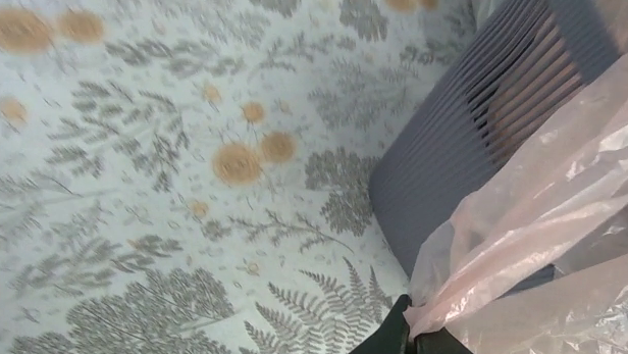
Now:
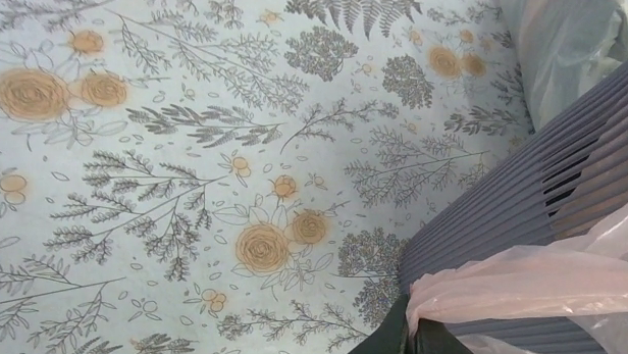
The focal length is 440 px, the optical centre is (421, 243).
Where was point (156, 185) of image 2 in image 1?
[138, 110]
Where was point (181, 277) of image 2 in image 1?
[167, 189]
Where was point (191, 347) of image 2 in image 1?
[179, 246]
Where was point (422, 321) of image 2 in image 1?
on the gripper
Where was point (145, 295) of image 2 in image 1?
[136, 203]
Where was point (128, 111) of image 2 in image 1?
[106, 46]
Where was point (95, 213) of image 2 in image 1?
[87, 135]
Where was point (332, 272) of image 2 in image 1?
[300, 186]
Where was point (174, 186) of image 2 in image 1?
[154, 111]
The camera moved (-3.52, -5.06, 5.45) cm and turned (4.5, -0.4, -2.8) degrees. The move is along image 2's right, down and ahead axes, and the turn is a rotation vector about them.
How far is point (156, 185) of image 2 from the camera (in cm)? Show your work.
Match in image 1: (138, 110)
Lens distortion: small
Without the rotation = (138, 110) rotated by (-4.5, 0.4, 2.8) degrees = (154, 134)
Shift in y = 134 - 185 = -51 px
Pixels from centre = 134 - 243 = -109 px
Depth = (focal length * move down - pixels from centre * move ahead) / shift = (440 * (-5.06) - (-109) * 5.45) / (-51) = (-2226.4 - (-594.05)) / (-51) = -1632.35 / (-51) = 32.0 cm
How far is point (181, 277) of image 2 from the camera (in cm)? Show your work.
Match in image 1: (167, 189)
Lens distortion: small
Without the rotation = (167, 189) rotated by (-4.5, 0.4, 2.8) degrees = (175, 212)
Shift in y = 212 - 277 = -65 px
Pixels from centre = 212 - 243 = -31 px
Depth = (focal length * move down - pixels from centre * move ahead) / shift = (440 * (-5.06) - (-31) * 5.45) / (-65) = (-2226.4 - (-168.95)) / (-65) = -2057.45 / (-65) = 31.7 cm
